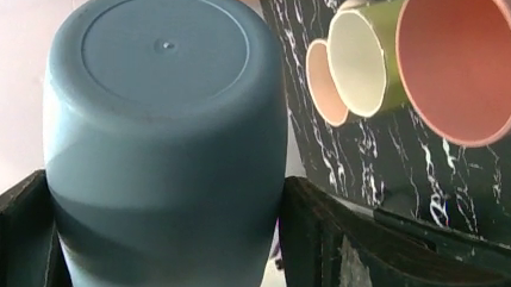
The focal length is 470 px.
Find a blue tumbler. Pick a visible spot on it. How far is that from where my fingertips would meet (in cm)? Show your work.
Where the fingertips would meet: at (173, 182), depth ≈ 14.9 cm
Blue tumbler: at (167, 112), depth ≈ 9.8 cm
Ahead = object depth - fingertip depth = 9.8 - 14.9 = -5.1 cm
Right of the fingertips ≈ 0.2 cm
Down from the fingertips ≈ -2.0 cm
Distance = √(ahead² + right² + down²) = √((-5.1)² + 0.2² + (-2.0)²) = 5.5 cm
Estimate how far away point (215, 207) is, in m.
0.110
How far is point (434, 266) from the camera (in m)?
0.074
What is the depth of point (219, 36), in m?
0.114
